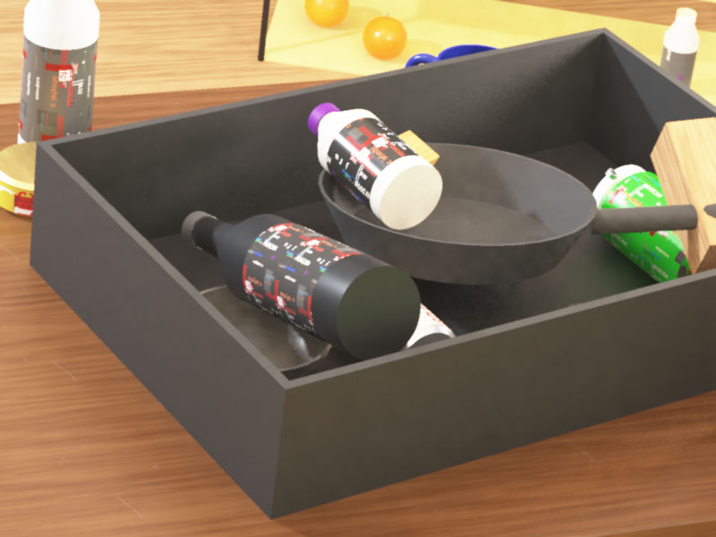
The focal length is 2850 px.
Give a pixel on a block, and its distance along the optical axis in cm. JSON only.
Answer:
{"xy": [690, 183], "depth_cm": 242.3}

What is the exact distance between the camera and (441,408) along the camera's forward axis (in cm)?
221.2

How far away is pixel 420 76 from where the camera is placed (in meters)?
2.574

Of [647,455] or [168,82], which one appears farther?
[168,82]

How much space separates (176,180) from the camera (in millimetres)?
2475

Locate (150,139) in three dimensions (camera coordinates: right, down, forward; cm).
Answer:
(-17.7, -11.1, 243.6)

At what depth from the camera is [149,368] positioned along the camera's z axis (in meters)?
2.289

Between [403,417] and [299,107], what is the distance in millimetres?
419

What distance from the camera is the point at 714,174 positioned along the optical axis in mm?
2432

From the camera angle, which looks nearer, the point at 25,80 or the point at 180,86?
the point at 25,80

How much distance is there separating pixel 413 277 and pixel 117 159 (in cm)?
27.8

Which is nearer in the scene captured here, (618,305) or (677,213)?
(618,305)

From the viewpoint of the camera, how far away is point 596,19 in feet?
14.917

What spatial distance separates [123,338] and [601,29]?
62.2cm

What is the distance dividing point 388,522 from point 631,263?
0.472 meters

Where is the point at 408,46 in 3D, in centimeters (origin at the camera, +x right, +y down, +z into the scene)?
(7.8, -34.1, 439.1)

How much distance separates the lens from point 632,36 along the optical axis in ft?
14.790

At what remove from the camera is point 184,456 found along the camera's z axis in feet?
7.301
